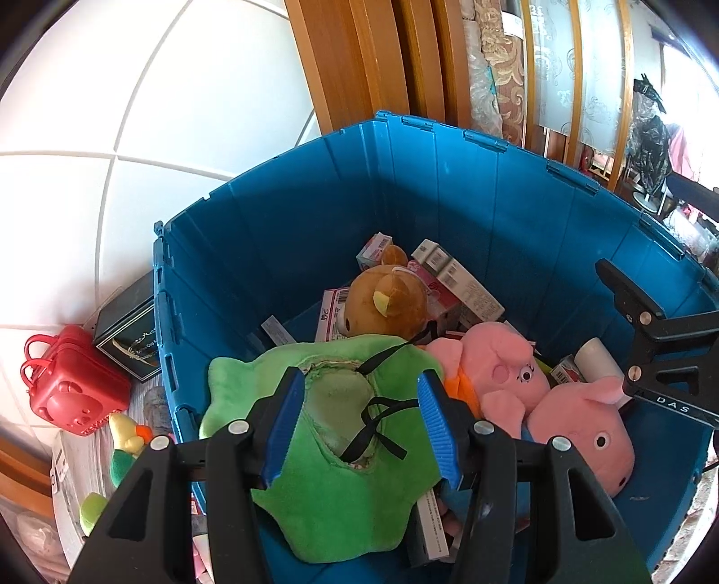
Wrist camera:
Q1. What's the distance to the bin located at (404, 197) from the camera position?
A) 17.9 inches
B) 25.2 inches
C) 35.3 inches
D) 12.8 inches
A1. A) 17.9 inches

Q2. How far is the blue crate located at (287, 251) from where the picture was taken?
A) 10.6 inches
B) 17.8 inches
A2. B) 17.8 inches

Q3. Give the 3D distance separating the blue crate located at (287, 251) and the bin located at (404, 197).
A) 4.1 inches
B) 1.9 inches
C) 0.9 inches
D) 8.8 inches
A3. D) 8.8 inches

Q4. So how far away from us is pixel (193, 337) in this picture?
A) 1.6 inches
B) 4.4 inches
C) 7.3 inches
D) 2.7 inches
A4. C) 7.3 inches

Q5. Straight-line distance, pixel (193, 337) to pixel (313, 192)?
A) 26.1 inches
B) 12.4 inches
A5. B) 12.4 inches

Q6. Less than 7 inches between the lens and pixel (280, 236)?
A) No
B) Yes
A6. A) No

